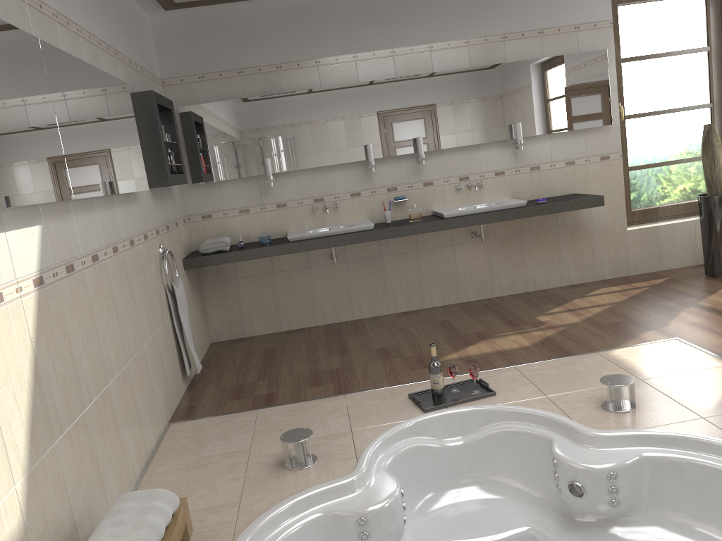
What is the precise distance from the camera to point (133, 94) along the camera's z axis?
3.82 m

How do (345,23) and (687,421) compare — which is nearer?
(687,421)

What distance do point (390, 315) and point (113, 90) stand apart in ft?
9.43

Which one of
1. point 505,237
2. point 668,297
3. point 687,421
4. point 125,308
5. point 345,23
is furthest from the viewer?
point 505,237

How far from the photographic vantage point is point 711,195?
493cm

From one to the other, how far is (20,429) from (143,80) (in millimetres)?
2950

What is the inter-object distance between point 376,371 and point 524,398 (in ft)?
3.37

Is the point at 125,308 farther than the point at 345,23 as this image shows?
No

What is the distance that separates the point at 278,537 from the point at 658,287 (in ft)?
12.5

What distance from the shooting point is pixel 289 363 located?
170 inches

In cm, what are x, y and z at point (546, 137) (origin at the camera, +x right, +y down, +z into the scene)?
(154, -111, 517)

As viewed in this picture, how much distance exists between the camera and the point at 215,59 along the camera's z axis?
15.9 ft

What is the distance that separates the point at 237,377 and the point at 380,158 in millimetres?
2105

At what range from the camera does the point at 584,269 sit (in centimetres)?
538

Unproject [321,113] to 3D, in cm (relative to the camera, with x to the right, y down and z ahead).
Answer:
(-31, -123, 490)

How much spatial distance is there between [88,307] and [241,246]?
2231 millimetres

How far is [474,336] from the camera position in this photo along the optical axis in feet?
14.2

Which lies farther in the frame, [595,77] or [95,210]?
[595,77]

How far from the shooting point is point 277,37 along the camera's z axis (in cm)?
486

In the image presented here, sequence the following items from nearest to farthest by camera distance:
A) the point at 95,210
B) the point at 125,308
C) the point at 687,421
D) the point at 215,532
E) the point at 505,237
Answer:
1. the point at 215,532
2. the point at 687,421
3. the point at 95,210
4. the point at 125,308
5. the point at 505,237

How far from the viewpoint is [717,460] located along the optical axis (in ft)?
8.02

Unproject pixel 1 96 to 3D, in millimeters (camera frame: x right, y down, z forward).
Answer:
(-1114, -539, 1940)

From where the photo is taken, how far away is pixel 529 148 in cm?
517
